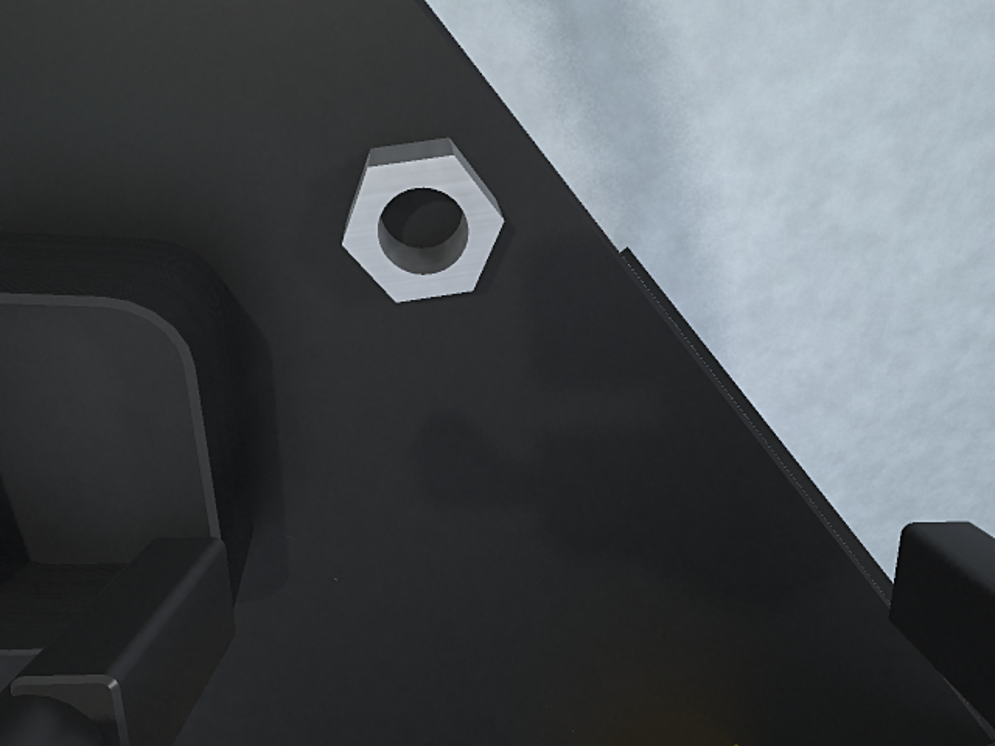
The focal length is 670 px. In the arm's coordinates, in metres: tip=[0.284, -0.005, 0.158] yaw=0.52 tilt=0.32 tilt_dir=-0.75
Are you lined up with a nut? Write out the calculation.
Nut: pixel (414, 263)
Spot straight below the gripper: (478, 254)
Gap right in the image: about -0.018 m
Gap up in the image: about -0.006 m
Image right, in the arm's axes = (cos(yaw), sin(yaw)) = (cos(0.52), sin(0.52)) = (0.868, 0.497)
Image up, in the arm's axes = (-sin(yaw), cos(yaw)) = (-0.497, 0.868)
Move = gap right * image right + gap up * image up = -0.018 * (0.868, 0.497) + (-0.006) * (-0.497, 0.868) = (-0.013, -0.014) m
Goal = tip + move = (0.284, -0.005) + (-0.013, -0.014) = (0.271, -0.019) m
Distance to move = sqrt((-0.013)^2 + (-0.014)^2) = 0.019 m
Lined up (within 0.02 m)? 0.019 < 0.02, so yes
